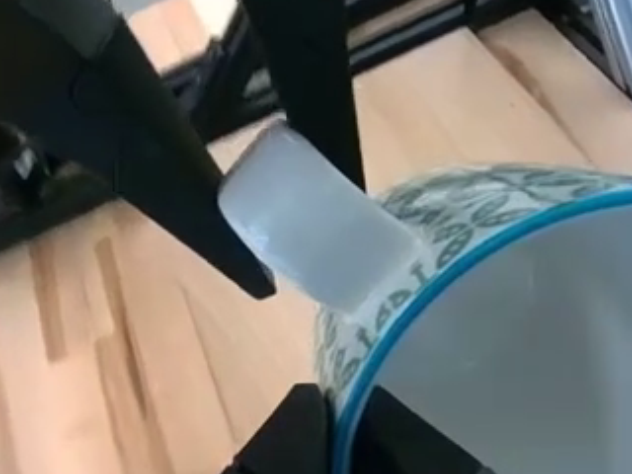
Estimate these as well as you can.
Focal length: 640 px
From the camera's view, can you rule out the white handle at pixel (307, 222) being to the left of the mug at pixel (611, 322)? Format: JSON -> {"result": "no"}
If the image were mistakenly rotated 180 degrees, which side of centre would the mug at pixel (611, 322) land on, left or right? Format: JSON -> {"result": "left"}
